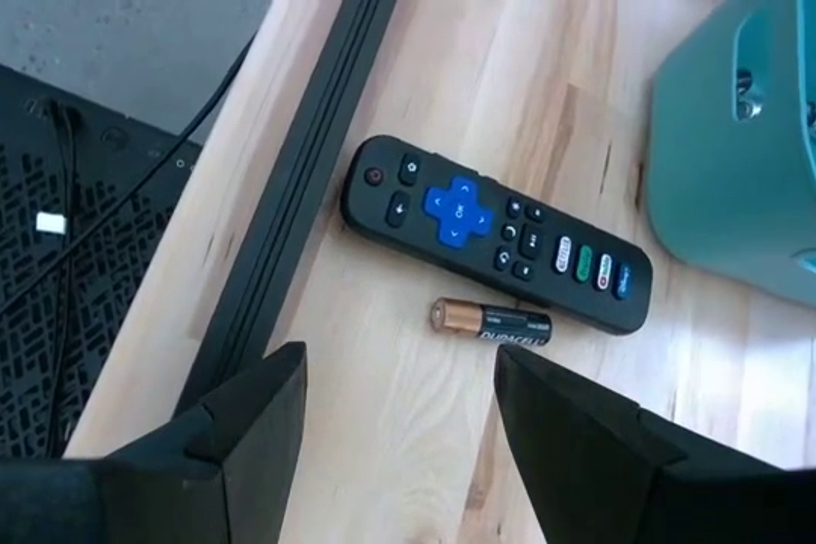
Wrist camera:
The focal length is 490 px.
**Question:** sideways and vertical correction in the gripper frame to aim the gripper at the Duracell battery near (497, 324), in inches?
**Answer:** The gripper should go 1.7 in to the right and 1.0 in down.

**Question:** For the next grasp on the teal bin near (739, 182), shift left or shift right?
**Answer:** right

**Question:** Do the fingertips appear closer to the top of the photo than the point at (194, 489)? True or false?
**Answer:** True.

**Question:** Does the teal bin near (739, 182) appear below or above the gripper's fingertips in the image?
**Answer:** The teal bin near (739, 182) appears above the gripper's fingertips in the image.

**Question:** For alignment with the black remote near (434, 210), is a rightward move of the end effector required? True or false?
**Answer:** True

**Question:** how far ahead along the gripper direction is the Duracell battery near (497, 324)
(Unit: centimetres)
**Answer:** Around 7.6 cm forward.

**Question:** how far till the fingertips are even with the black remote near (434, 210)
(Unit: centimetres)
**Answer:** About 8.2 cm along the axis.

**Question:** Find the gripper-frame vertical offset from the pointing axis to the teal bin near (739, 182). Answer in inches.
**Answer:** For the arm to point straight at the teal bin near (739, 182), its up/down shift in the gripper's frame is 1.1 in up.

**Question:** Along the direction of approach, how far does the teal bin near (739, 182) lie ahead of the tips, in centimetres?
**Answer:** 8.8 cm from the fingertips.

